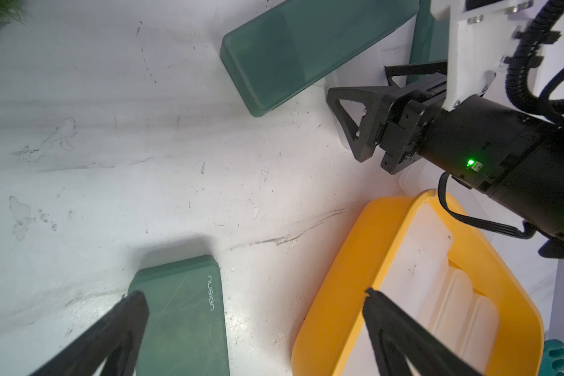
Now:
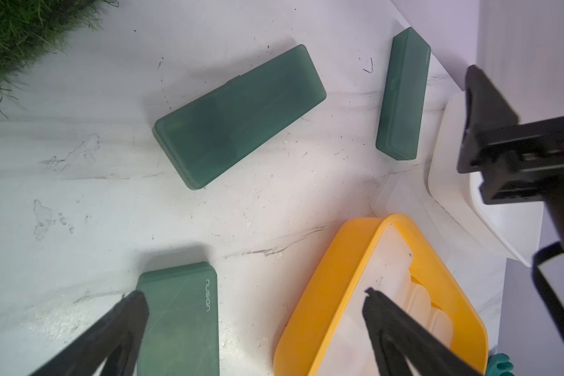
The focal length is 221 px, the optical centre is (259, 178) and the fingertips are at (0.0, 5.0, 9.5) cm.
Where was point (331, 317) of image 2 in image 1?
[357, 310]
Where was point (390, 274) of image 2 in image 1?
[425, 261]
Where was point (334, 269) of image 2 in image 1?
[357, 257]
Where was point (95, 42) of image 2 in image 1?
[58, 7]
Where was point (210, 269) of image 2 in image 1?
[212, 264]
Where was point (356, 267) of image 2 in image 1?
[385, 254]
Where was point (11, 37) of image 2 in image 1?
out of view
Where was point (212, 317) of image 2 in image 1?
[218, 317]
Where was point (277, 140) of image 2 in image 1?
[285, 111]
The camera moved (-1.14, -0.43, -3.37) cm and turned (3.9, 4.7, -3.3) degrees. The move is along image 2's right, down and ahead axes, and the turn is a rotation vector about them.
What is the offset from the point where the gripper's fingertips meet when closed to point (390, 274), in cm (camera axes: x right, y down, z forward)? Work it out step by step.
In image 1: (425, 261)
Lens distortion: small
Without the rotation = (425, 261) rotated by (-3.9, -4.7, 3.3) degrees = (397, 282)
Disparity in y = 282 - 274 = 8 px, too small to triangulate
Depth: about 27.1 cm
Right of the camera: about 16.1 cm
Down from the camera: about 11.1 cm
Offset = (right, down, depth) - fingertips = (16.1, 11.1, 27.1) - (0.0, 5.0, 9.5) = (16.1, 6.1, 17.6) cm
Is that point where the fingertips would close? no
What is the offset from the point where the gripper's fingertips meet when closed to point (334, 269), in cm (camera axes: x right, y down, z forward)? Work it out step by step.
In image 1: (357, 257)
Lens distortion: small
Without the rotation = (357, 257) rotated by (-3.9, -4.7, 3.3) degrees = (333, 277)
Disparity in y = 277 - 269 = 8 px, too small to triangulate
Depth: about 25.6 cm
Right of the camera: about 8.6 cm
Down from the camera: about 9.9 cm
Offset = (right, down, depth) - fingertips = (8.6, 9.9, 25.6) - (0.0, 5.0, 9.5) = (8.6, 4.9, 16.1) cm
Is that point where the fingertips would close? no
